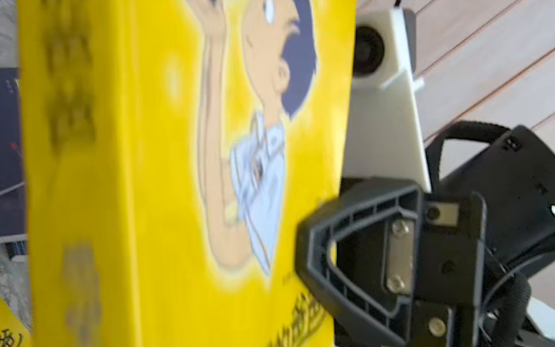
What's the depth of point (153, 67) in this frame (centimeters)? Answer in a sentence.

The distance from the camera to point (153, 67) is 6.4 cm.

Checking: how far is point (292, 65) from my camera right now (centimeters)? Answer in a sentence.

Point (292, 65) sits 13.8 cm from the camera.

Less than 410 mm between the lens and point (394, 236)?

Yes

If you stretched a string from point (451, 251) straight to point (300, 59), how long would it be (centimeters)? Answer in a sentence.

Point (300, 59) lies at a distance from point (451, 251) of about 10.4 cm.

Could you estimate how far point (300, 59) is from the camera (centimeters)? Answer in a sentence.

Looking through the camera, point (300, 59) is about 14.4 cm away.

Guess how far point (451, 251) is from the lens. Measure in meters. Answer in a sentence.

Measured from the camera, point (451, 251) is 0.202 m away.

